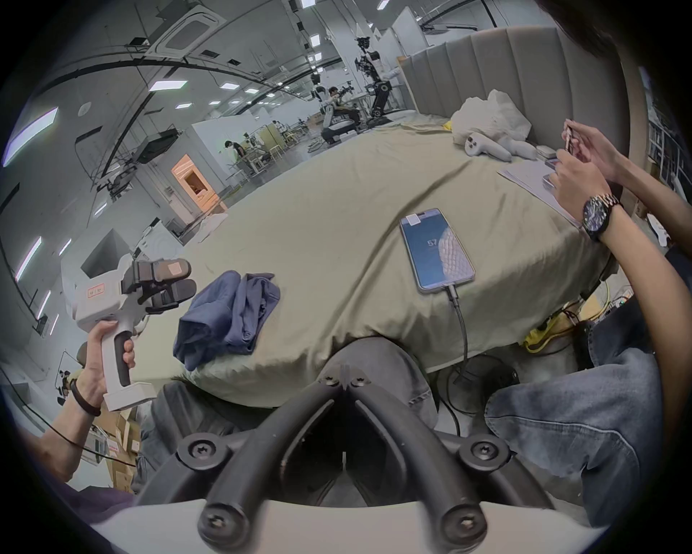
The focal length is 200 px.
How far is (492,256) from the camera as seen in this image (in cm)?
22.1

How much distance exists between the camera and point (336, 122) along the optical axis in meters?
3.385

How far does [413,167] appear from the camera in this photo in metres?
0.452

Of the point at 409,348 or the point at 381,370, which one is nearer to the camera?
the point at 381,370

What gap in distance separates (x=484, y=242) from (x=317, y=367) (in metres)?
0.280

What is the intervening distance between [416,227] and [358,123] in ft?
14.317

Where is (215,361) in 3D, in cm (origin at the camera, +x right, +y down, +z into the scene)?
(-23.7, 15.4, 30.3)

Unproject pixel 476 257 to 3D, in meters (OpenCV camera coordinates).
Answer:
(0.171, -0.026, 0.232)

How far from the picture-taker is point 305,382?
10.61 inches

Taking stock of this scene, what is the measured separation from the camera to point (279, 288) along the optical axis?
35.6 cm

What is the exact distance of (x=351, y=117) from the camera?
11.185 ft

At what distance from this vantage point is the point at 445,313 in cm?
22.0

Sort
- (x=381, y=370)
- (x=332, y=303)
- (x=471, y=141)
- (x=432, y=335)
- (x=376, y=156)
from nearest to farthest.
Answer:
(x=381, y=370), (x=432, y=335), (x=332, y=303), (x=471, y=141), (x=376, y=156)

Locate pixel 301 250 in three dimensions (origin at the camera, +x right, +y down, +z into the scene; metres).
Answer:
(-0.089, -0.054, 0.405)

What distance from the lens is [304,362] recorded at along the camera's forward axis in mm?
251

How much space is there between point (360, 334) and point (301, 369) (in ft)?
0.319

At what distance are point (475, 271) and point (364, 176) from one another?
1.382ft

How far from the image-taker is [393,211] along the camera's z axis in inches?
14.27

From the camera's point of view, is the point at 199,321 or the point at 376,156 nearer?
the point at 199,321

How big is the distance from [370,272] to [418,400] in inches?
7.07

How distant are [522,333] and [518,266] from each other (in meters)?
0.106

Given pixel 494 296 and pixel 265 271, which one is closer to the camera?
pixel 494 296

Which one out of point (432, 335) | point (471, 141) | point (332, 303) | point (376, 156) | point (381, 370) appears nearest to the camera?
point (381, 370)
